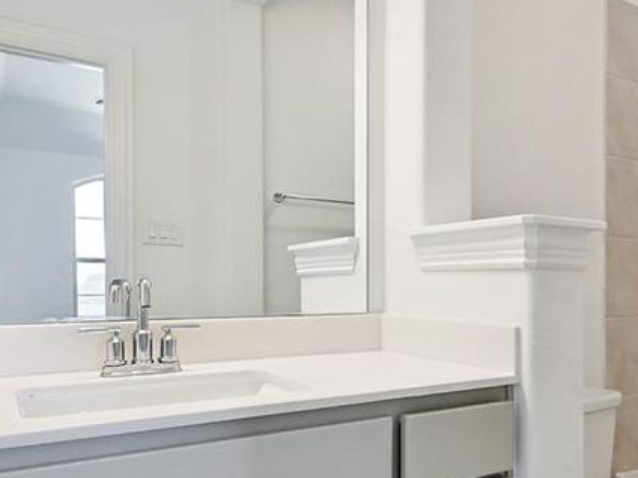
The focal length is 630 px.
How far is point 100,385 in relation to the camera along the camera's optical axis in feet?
4.18

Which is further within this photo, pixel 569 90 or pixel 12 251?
pixel 569 90

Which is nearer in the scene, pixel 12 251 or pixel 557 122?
pixel 12 251

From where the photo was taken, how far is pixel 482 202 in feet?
6.11

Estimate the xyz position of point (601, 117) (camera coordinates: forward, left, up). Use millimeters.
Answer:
(2085, -987, 426)

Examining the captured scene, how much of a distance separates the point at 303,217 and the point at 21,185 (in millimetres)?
623

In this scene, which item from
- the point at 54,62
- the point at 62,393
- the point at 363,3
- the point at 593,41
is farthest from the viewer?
the point at 593,41

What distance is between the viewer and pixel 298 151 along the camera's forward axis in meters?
1.72

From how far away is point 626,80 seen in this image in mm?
2150

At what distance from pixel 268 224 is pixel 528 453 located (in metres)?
0.86

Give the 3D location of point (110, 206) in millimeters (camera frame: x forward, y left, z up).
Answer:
(1487, 439, 64)

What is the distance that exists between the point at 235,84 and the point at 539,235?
86cm

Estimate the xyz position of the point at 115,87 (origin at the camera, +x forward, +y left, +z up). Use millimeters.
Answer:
(1522, 432, 326)

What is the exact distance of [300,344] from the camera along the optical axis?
160cm

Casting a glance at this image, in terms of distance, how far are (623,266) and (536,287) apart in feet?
3.58

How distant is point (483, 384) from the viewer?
1187 mm

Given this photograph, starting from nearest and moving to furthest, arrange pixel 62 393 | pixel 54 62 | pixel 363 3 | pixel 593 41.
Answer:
pixel 62 393
pixel 54 62
pixel 363 3
pixel 593 41

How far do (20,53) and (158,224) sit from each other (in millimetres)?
425

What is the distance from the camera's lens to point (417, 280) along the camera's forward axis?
1576 mm

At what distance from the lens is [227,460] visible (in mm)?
963

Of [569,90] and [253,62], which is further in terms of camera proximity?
[569,90]

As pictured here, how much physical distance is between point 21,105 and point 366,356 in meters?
0.91

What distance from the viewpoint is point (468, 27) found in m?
1.66
